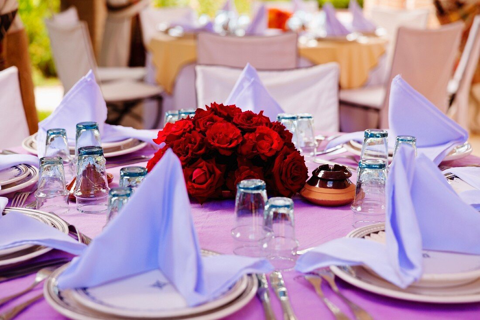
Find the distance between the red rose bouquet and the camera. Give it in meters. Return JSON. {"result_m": 1.54}
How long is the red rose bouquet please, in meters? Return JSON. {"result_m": 0.28}
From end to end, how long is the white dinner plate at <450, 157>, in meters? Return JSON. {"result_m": 0.27}
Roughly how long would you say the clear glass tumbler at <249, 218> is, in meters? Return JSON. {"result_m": 0.12}
